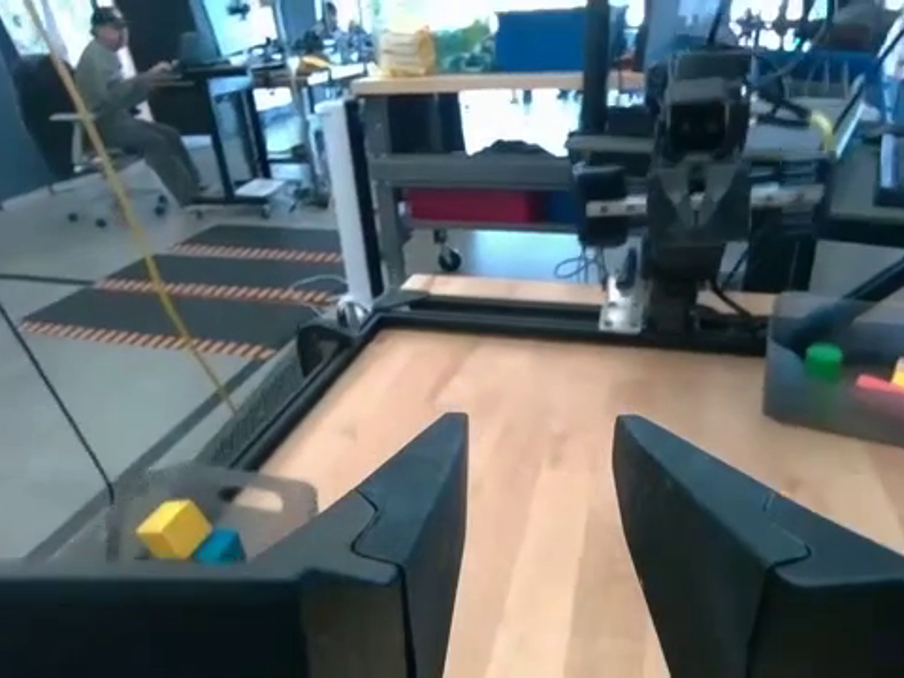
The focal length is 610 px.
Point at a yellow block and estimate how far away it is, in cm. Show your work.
Location: (172, 533)
Edges: (154, 510), (195, 551)
Size in the image = √((195 − 154)² + (551 − 510)²) = 58 px
True size ≈ 4.2 cm
Distance from the camera = focal length × true size / size in the image = 610 × 4.2 / 58 = 44.2 cm
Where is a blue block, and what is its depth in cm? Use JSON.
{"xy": [223, 548], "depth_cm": 44.3}
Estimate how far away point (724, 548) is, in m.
0.07
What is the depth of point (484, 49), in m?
2.88
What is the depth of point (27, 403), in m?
2.30
